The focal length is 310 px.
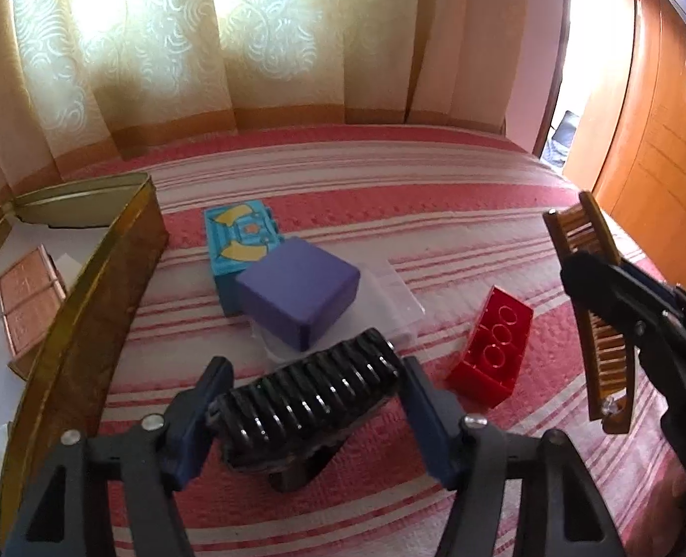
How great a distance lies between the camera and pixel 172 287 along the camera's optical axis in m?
0.165

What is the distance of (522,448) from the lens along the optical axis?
0.220ft

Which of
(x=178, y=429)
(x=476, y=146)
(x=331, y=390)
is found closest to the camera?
(x=178, y=429)

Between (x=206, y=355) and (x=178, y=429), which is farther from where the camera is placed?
(x=206, y=355)

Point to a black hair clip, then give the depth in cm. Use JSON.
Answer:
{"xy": [307, 399], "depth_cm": 8.5}

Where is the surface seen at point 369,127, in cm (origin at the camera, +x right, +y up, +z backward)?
(4.2, 22.0, -40.2)

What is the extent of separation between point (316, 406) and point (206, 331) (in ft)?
0.300

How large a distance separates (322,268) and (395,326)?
4.4cm

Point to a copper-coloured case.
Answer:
[29, 306]

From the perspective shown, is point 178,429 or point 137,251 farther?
point 137,251

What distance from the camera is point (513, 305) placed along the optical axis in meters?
0.157

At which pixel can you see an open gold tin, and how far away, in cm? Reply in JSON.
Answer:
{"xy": [89, 286], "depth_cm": 10.3}

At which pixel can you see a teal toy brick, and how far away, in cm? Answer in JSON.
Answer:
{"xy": [237, 238], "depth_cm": 15.5}

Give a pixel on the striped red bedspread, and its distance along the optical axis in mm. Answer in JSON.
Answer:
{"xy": [495, 222], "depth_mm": 259}

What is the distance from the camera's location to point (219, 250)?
0.147 metres

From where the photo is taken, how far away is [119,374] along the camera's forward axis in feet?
0.394

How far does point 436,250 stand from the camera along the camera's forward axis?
0.217 meters

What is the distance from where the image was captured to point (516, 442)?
70 millimetres

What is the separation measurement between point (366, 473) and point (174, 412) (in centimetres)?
8.1

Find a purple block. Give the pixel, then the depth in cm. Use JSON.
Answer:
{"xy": [300, 300], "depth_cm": 11.2}

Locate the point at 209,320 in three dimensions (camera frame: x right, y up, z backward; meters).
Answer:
(-0.072, -0.023, -0.153)

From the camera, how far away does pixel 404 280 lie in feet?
0.626

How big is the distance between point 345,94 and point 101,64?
33.4cm
